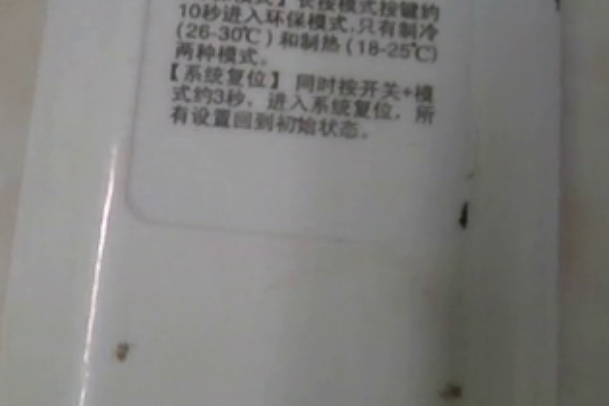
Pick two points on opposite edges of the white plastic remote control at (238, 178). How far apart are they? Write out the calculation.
True size ~ 5.2 cm
Edge pixels: (24, 173), (560, 187)
Size in pixels = sqrt((560 - 24)**2 + (187 - 173)**2) = 536 px
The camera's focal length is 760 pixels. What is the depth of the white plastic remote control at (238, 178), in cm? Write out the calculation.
Distance from the camera = focal length * true size / size in pixels = 760 * 5.2 / 536 = 7.4 cm
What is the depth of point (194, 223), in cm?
7.1
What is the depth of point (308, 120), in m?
0.07
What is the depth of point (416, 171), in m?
0.07
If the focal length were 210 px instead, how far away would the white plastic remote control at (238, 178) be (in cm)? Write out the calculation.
Distance from the camera = focal length * true size / size in pixels = 210 * 5.2 / 536 = 2.0 cm
